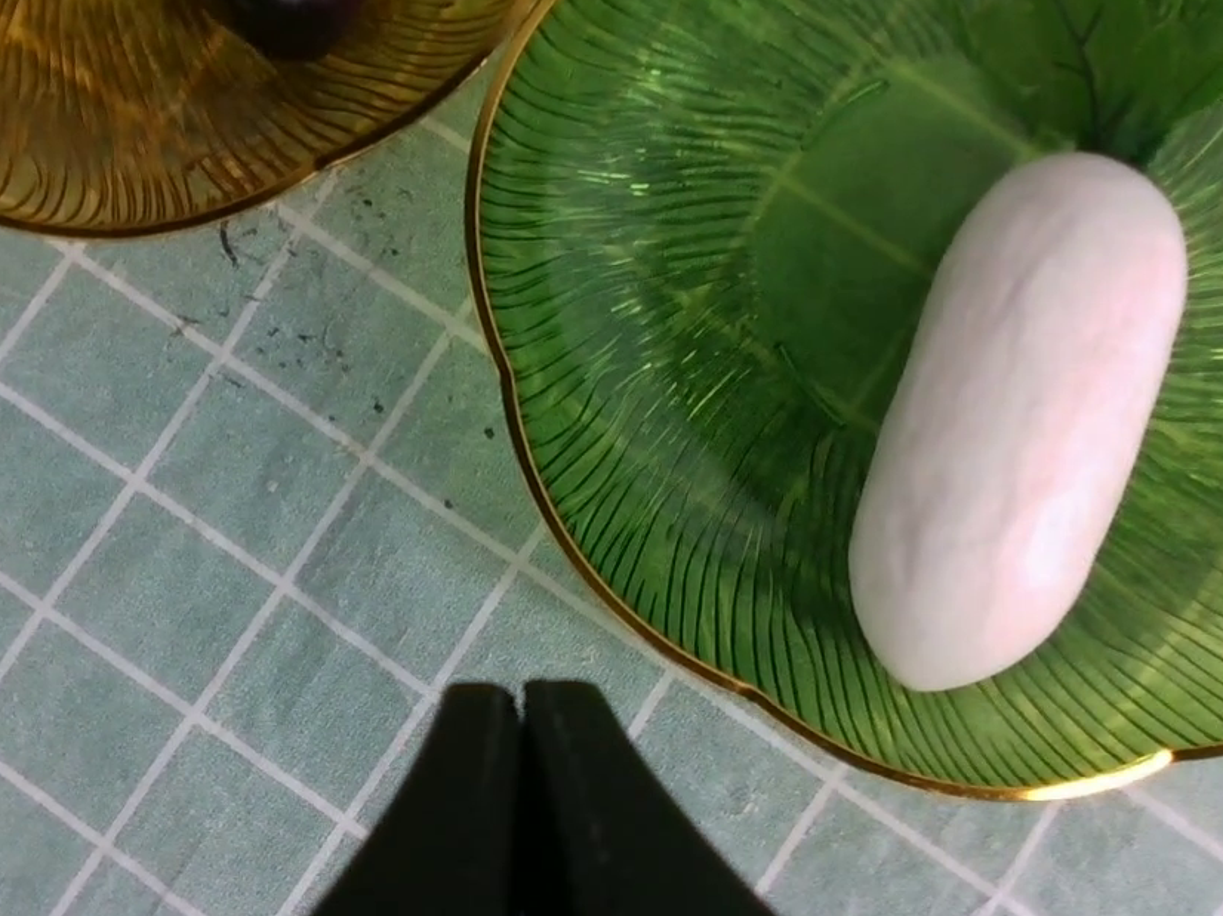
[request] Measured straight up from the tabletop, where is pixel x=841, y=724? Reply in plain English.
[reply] It's 2.8 centimetres up.
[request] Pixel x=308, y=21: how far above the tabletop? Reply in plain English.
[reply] Its height is 2.5 centimetres.
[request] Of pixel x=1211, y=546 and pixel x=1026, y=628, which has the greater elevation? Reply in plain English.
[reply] Pixel x=1026, y=628 is higher.
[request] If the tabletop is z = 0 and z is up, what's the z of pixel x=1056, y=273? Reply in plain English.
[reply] Its height is 4.4 centimetres.
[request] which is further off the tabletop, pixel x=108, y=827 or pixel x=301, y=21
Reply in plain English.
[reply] It's pixel x=301, y=21.
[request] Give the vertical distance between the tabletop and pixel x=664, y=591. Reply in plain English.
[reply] It's 2.2 centimetres up.
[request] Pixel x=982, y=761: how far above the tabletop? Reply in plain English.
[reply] Its height is 3.1 centimetres.
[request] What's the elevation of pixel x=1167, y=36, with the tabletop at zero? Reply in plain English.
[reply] It's 2.0 centimetres up.
